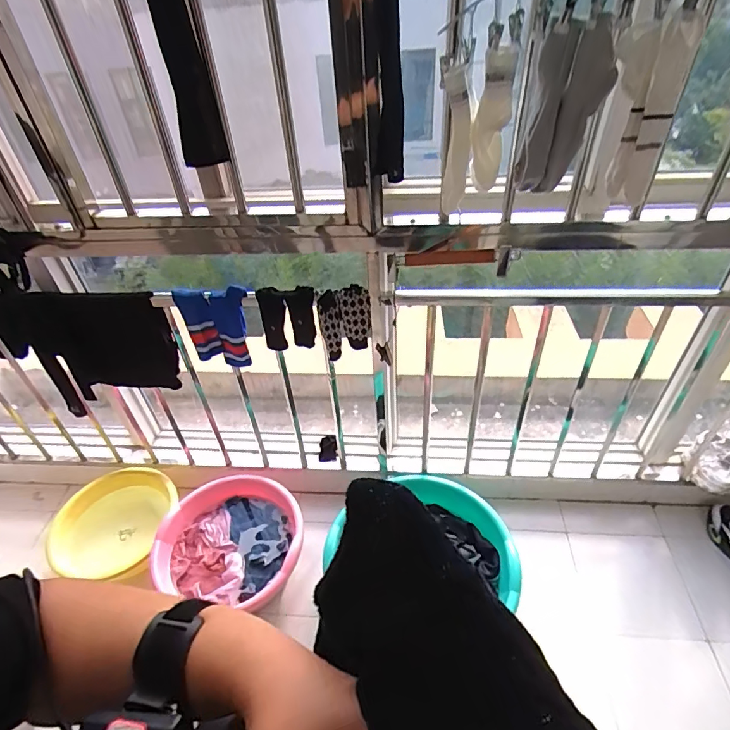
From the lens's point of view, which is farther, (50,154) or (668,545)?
(668,545)

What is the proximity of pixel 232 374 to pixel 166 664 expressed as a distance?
6.009ft

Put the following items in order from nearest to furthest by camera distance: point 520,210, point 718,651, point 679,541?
point 520,210
point 718,651
point 679,541

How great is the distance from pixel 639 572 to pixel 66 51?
1.90 metres

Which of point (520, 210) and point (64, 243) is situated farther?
point (64, 243)

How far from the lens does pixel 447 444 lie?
1.58 m

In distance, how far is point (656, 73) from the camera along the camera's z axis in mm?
642

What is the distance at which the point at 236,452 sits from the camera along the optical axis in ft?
5.36

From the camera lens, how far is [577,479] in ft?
4.84

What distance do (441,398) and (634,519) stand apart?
0.78 m

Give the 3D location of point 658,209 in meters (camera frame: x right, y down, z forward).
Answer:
(0.573, -0.303, 0.898)

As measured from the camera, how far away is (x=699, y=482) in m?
1.36

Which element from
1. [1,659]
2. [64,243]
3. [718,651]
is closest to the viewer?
[1,659]

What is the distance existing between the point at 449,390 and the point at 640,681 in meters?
1.06

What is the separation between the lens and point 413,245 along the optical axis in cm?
98.9

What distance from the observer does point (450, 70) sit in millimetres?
741

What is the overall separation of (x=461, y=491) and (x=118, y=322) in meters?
1.05

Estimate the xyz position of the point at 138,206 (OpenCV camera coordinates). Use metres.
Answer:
(-0.487, -0.341, 0.990)

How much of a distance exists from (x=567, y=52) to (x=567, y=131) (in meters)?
0.11

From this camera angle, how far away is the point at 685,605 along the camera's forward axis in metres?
1.33

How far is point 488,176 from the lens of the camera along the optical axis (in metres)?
0.88

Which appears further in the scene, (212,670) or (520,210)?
(520,210)

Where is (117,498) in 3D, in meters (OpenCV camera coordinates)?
(-0.856, 0.462, 1.594)
